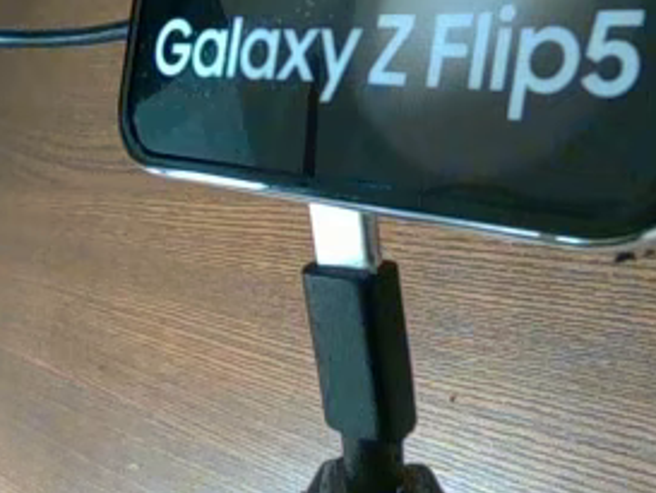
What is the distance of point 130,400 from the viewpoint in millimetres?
359

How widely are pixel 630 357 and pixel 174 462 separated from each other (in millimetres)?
207

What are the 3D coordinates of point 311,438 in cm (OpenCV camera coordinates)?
(-0.5, 6.4, 26.7)

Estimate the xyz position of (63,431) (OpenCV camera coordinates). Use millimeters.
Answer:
(-132, 93, 408)

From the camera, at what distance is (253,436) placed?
29.0cm

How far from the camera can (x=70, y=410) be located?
40.4 centimetres

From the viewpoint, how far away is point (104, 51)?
42.5 centimetres

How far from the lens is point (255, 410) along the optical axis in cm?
29.0

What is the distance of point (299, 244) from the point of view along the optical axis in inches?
11.10

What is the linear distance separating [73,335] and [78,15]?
0.188m

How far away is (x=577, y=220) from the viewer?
67 mm

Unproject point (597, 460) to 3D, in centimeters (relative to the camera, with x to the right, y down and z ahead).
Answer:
(6.6, 5.2, 18.7)

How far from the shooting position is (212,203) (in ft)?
1.075

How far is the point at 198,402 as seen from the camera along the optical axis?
0.319m

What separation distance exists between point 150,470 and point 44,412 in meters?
0.114
